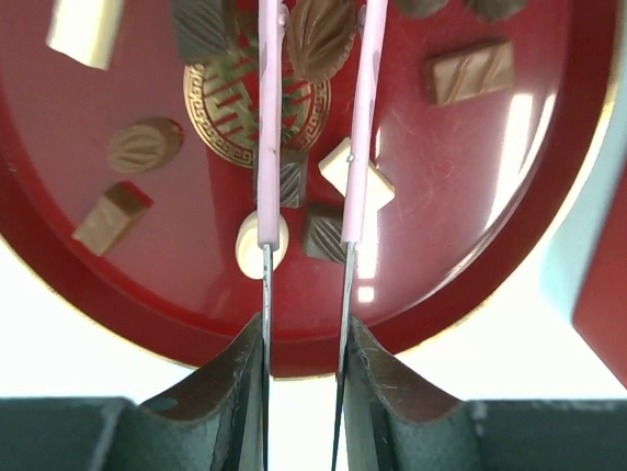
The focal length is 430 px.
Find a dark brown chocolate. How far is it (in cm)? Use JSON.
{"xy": [118, 209], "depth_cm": 21.7}
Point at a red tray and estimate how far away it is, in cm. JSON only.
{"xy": [41, 114], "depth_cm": 21.6}
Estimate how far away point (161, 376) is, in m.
0.289
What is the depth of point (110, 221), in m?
0.220
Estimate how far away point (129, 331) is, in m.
0.245
